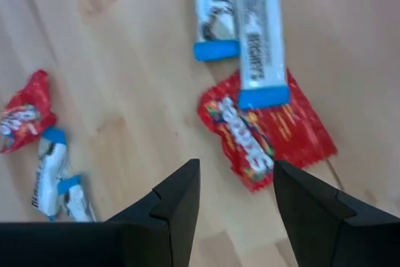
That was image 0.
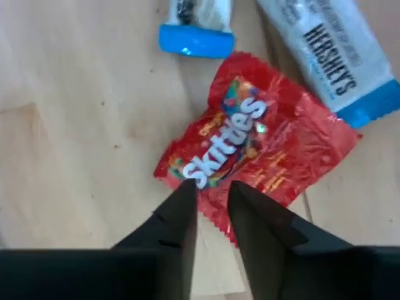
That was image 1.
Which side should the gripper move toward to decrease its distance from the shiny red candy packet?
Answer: right
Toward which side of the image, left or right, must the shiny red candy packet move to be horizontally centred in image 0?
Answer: right
